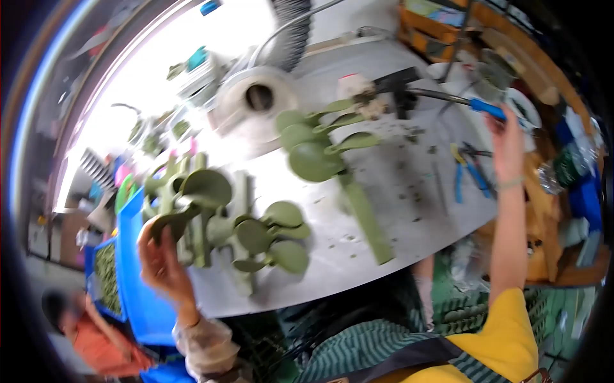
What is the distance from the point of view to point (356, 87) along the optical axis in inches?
20.11

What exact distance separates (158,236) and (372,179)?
16.64 inches

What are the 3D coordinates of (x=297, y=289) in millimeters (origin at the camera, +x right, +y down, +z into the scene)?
(-41, 192, 394)

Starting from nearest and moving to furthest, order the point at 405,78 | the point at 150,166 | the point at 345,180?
the point at 345,180 → the point at 405,78 → the point at 150,166

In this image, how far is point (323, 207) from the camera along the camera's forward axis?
446mm

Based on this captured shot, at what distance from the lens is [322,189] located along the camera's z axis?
1.526 feet

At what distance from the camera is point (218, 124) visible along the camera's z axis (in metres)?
0.530

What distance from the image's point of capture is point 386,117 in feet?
1.572

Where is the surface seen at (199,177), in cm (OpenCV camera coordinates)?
(-17.9, -3.5, 26.1)

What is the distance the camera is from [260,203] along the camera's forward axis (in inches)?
18.90

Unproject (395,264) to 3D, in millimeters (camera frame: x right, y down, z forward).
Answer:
(166, 135, 375)

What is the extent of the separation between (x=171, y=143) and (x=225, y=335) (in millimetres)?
755

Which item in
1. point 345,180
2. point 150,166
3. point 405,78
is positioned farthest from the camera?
point 150,166

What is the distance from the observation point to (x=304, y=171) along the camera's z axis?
1.099 ft

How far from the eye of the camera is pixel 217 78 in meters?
0.617

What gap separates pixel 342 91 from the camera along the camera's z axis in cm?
51.4

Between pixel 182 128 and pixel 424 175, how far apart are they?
87.8 cm

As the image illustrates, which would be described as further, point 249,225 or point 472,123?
point 472,123

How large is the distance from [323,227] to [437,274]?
3.096 ft

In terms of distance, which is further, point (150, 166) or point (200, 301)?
point (150, 166)

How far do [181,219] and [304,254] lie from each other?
0.263 meters

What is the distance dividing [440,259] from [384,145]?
84.6 centimetres
